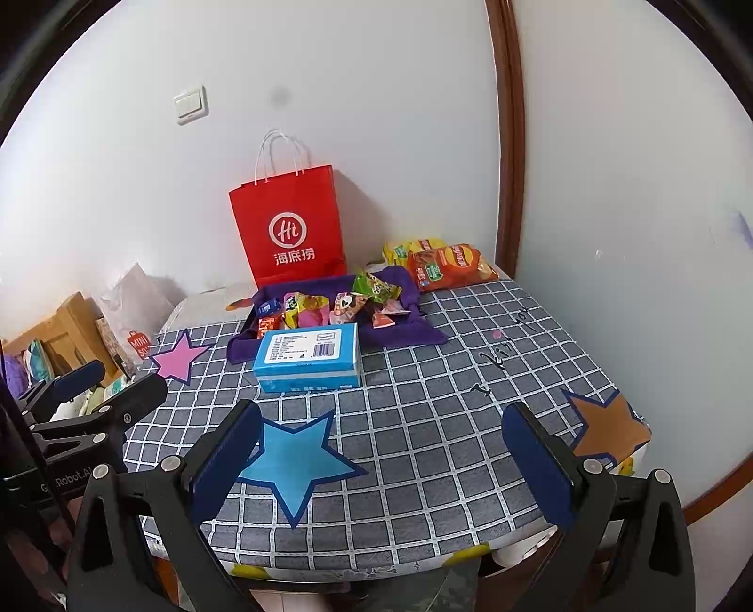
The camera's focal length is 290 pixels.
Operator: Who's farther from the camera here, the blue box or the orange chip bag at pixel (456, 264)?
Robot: orange chip bag
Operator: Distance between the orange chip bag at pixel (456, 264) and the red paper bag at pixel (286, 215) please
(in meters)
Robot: 0.384
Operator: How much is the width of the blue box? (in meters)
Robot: 0.097
